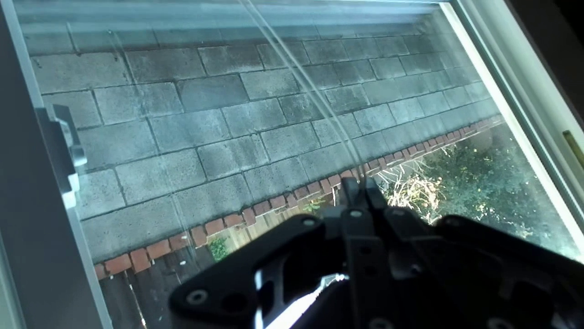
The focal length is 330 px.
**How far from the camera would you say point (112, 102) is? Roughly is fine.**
Looks like 163cm.

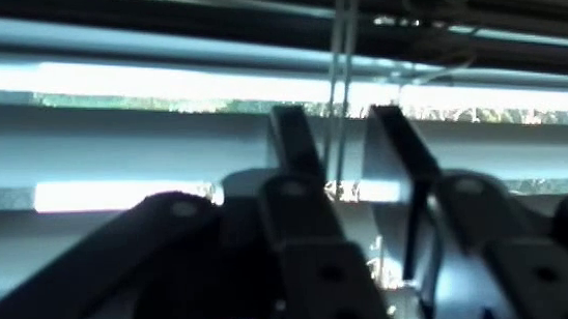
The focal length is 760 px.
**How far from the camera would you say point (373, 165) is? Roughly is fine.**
Looks like 17cm.

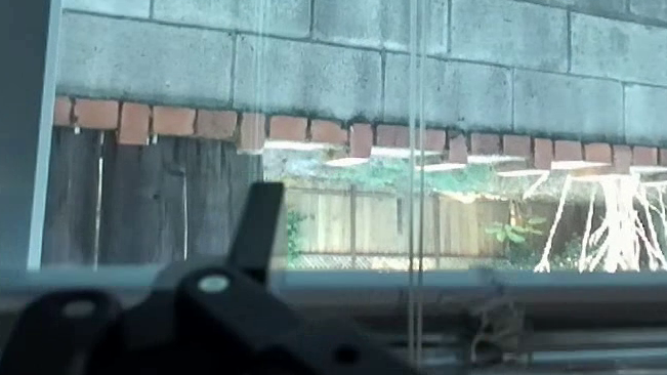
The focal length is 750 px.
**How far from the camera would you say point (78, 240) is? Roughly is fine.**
Looks like 164cm.

